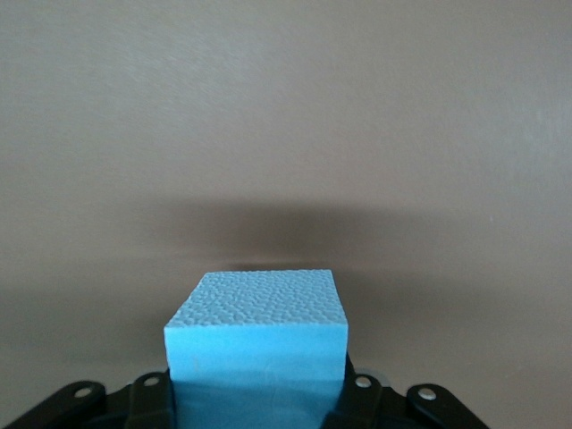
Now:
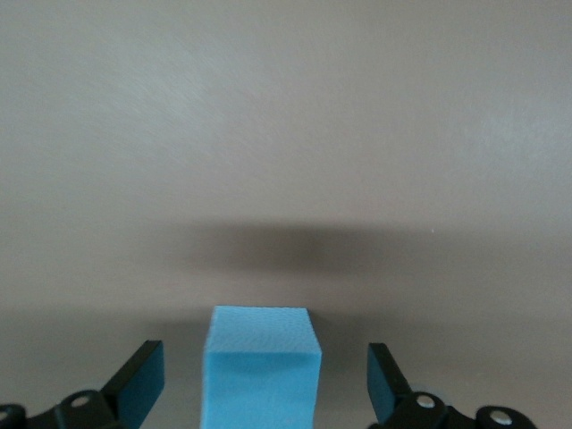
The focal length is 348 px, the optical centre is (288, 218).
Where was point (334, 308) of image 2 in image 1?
[386, 295]
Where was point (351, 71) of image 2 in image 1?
[433, 52]
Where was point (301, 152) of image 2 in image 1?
[372, 133]
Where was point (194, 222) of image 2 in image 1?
[255, 198]
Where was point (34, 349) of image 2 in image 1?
[83, 316]
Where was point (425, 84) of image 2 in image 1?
[506, 71]
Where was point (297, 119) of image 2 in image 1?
[371, 98]
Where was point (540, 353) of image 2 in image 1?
out of view
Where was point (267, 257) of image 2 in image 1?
[326, 239]
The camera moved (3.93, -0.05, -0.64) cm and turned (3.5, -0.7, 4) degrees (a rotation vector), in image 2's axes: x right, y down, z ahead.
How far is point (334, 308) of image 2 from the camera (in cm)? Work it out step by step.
Match in image 1: (386, 295)
Lens distortion: small
With the camera's turn undone = (386, 295) rotated by (-3.5, 0.7, -4) degrees = (398, 311)
Parallax in x = 398 - 334 = 64 px
Pixels from centre = 398 - 288 = 110 px
Depth = (focal length * move right - pixels from centre * move ahead) / parallax = (348 * 3.93 - 110 * (-0.64)) / 64 = (1367.64 - (-70.4)) / 64 = 1438.04 / 64 = 22.5 cm
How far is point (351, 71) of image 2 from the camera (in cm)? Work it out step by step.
Match in image 1: (433, 52)
Lens distortion: small
With the camera's turn undone = (433, 52) rotated by (-3.5, 0.7, -4) degrees = (423, 67)
Parallax in x = 423 - 351 = 72 px
Pixels from centre = 423 - 288 = 135 px
Depth = (focal length * move right - pixels from centre * move ahead) / parallax = (348 * 3.93 - 135 * (-0.64)) / 72 = (1367.64 - (-86.4)) / 72 = 1454.04 / 72 = 20.2 cm
